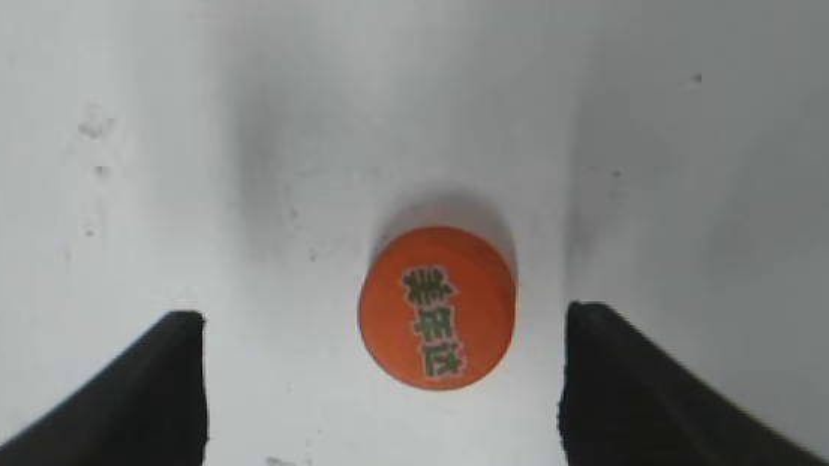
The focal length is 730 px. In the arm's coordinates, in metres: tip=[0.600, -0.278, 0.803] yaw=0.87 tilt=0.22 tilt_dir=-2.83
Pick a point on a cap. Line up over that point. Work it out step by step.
Cap: pixel (436, 307)
Where the gripper would land: (393, 343)
Error right in the picture ≈ 0.008 m
Error up in the picture ≈ 0.008 m
Picture right, in the arm's axes = (cos(yaw), sin(yaw)) = (cos(0.87), sin(0.87)) = (0.645, 0.764)
Picture up, in the arm's axes = (-sin(yaw), cos(yaw)) = (-0.764, 0.645)
Move = error right × picture right + error up × picture up = 0.008 × (0.645, 0.764) + 0.008 × (-0.764, 0.645) = (-0.001, 0.011) m
New position = tip + move = (0.600, -0.278) + (-0.001, 0.011) = (0.599, -0.267) m
Length of the move = √((-0.001)² + 0.011²) = 0.011 m
Lined up to begin with (within 0.02 m)? 0.011 < 0.02, so yes
